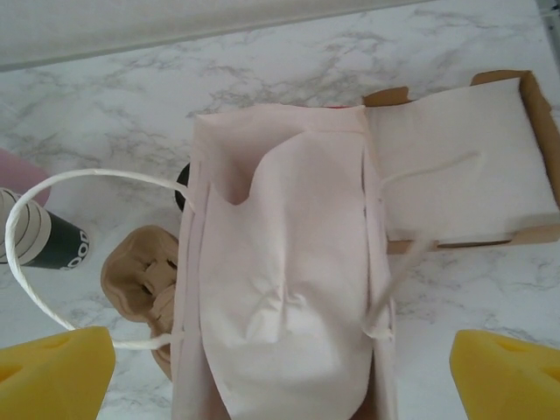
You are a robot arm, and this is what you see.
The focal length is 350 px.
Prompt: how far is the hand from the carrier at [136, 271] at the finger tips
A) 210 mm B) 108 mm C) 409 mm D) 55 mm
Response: C

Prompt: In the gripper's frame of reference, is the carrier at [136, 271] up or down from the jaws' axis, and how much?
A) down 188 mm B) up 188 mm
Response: A

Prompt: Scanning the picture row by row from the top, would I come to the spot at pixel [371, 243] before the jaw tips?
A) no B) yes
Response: B

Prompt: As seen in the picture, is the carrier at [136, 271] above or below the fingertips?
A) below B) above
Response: B

